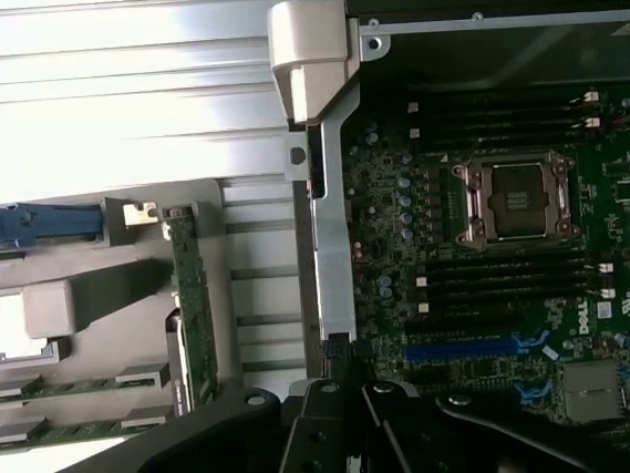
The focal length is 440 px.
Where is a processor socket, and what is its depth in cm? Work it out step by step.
Position in the image: (517, 193)
Opposite edges: (466, 203), (569, 196)
Span in the image = √((569 − 466)² + (203 − 196)²) = 103 px
Physical span ≈ 8.5 cm
Distance from the camera = focal length × physical span / span in the image = 440 × 8.5 / 103 = 36.3 cm
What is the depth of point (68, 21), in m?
0.371
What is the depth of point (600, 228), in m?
0.358
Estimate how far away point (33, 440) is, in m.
0.345
